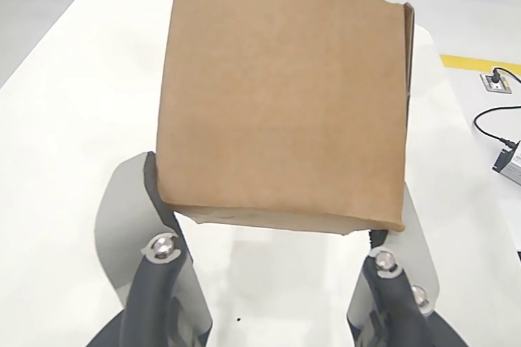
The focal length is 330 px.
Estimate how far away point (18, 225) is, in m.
0.291
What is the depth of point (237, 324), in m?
0.262
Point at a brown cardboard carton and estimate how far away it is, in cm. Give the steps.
Location: (283, 103)
Opposite edges: (160, 96), (406, 117)
Span in pixels = √((406 - 160)² + (117 - 96)²) = 247 px
Actual span ≈ 7.7 cm
Depth = focal length · actual span / span in pixels = 330 · 7.7 / 247 = 10.3 cm
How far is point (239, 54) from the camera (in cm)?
10.1
